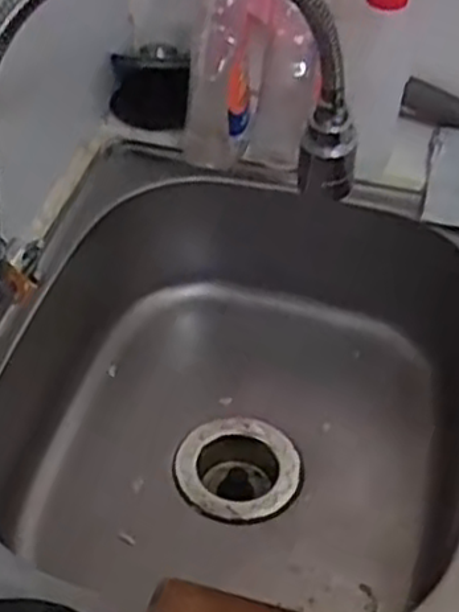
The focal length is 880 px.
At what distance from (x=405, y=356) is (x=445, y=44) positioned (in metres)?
0.278

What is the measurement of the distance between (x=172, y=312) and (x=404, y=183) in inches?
9.78

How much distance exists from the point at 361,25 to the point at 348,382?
323 millimetres

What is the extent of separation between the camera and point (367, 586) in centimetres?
67.4

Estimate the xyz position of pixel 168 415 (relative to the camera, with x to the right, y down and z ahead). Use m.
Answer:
(-0.061, 0.110, 0.877)

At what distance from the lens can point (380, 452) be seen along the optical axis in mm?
773

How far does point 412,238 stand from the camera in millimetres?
786

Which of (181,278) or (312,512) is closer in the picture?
(312,512)

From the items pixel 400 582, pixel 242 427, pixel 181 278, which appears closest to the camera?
pixel 400 582

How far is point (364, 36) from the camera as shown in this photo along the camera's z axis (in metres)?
0.822

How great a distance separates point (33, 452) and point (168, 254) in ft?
0.815

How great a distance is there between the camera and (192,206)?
0.830 meters

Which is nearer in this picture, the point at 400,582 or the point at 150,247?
the point at 400,582

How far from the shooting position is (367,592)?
66.9 centimetres

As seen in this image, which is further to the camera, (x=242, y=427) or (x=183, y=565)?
(x=242, y=427)

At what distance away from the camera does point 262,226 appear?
830 mm

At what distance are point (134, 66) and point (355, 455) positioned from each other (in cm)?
41.7

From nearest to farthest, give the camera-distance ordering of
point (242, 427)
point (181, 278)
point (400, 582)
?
point (400, 582) → point (242, 427) → point (181, 278)

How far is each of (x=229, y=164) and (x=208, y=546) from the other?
0.347 meters

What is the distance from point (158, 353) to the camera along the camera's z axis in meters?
0.877

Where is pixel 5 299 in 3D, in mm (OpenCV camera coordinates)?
(-152, -4, 596)

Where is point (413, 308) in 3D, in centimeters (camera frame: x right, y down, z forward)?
(16.5, 0.3, 80.9)

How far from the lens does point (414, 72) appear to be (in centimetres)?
85.6
